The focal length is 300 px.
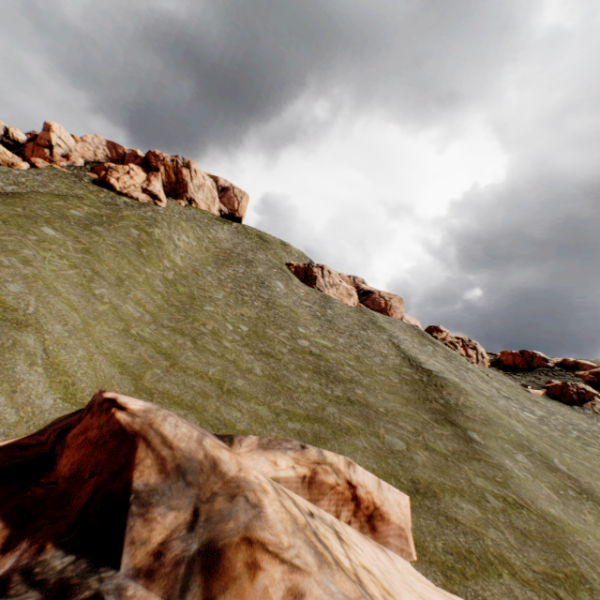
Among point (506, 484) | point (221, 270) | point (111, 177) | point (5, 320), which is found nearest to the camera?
point (5, 320)

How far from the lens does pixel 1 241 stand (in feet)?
47.5

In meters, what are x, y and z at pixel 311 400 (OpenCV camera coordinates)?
(0.71, 6.12, 18.20)

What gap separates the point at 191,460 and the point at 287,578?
10.2 ft

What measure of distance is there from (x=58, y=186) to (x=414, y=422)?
194ft

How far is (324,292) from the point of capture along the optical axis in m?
56.2

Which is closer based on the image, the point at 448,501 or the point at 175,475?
the point at 175,475

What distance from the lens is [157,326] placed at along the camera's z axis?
1866cm

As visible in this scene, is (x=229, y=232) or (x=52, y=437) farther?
(x=229, y=232)

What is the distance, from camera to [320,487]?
28.5ft

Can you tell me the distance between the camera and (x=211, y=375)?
657 inches

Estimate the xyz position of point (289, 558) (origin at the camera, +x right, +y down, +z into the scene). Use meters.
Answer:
(-0.18, 4.39, 5.10)

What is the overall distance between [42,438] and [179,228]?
35.1 meters

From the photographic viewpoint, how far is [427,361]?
32.1 m

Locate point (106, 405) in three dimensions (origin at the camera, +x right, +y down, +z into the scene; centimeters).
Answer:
(-457, 249, 708)

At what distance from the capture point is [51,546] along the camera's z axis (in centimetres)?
514

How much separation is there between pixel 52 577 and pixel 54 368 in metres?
7.56

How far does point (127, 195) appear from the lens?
56.6 m

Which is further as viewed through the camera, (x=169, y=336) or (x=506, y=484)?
(x=169, y=336)

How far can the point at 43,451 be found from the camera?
24.3 ft

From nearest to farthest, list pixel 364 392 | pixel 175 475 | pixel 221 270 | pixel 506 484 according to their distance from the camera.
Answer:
pixel 175 475, pixel 506 484, pixel 364 392, pixel 221 270

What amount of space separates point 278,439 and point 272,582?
500 centimetres

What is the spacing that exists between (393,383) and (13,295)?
23.8m
